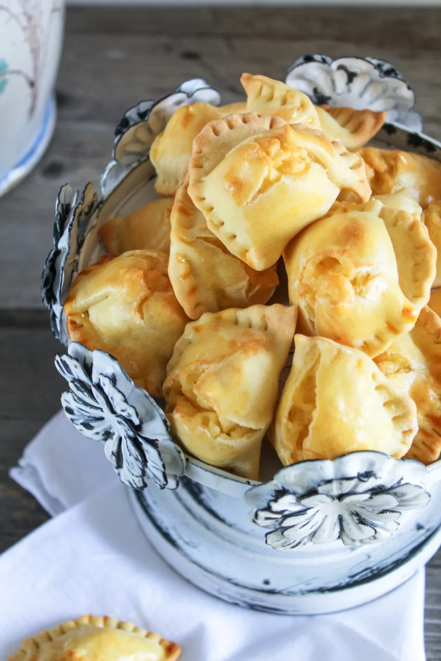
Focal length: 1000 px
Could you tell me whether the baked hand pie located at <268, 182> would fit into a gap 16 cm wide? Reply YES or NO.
YES
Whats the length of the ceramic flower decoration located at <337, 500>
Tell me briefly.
Best guess, 7.6 cm.
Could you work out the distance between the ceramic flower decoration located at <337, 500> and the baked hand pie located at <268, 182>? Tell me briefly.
Somewhere around 14.6 cm.
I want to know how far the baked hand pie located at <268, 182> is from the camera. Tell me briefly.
That's 45.5 cm.
